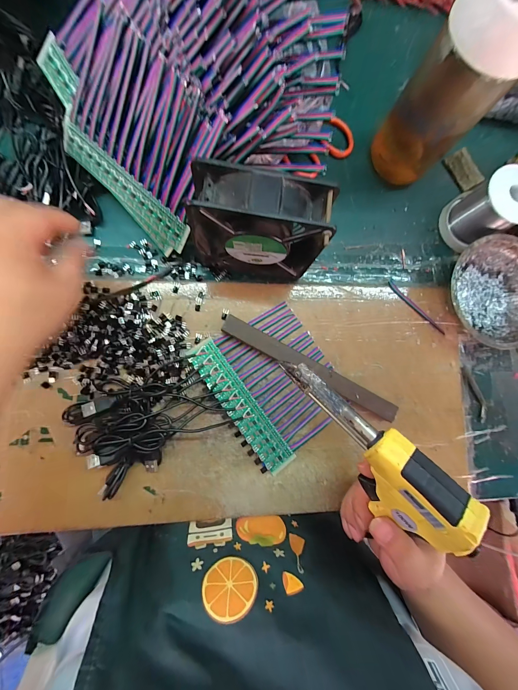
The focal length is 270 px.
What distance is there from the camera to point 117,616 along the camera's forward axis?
0.213m

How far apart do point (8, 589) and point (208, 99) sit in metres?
0.909

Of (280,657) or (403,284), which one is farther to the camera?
(403,284)

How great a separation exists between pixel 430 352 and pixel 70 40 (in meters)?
0.491

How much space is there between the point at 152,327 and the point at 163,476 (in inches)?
6.34

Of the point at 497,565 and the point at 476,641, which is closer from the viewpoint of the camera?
the point at 476,641

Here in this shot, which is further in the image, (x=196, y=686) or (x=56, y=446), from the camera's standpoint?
(x=56, y=446)

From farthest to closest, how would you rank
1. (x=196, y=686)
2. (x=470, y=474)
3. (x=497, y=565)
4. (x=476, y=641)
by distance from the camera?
(x=497, y=565), (x=470, y=474), (x=476, y=641), (x=196, y=686)

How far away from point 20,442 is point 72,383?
0.245 feet

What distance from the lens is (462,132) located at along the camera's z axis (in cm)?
27.6

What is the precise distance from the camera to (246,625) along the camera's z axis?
0.661ft

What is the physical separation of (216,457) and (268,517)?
0.273ft

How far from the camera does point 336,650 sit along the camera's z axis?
7.35 inches

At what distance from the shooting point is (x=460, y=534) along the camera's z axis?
0.589 feet

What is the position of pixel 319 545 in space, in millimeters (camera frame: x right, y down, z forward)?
(61, 202, 275)

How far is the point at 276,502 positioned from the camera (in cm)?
30.1

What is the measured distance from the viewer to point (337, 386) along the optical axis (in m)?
0.306

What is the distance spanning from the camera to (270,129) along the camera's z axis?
21.0cm

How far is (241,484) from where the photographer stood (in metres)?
0.299

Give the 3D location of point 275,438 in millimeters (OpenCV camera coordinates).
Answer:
(18, 103, 304)

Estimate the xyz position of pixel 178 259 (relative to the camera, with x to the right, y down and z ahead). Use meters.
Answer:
(-0.093, -0.099, 0.316)

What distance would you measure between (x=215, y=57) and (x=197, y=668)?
434 millimetres

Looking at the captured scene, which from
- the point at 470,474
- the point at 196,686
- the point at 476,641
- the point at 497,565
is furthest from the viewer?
the point at 497,565
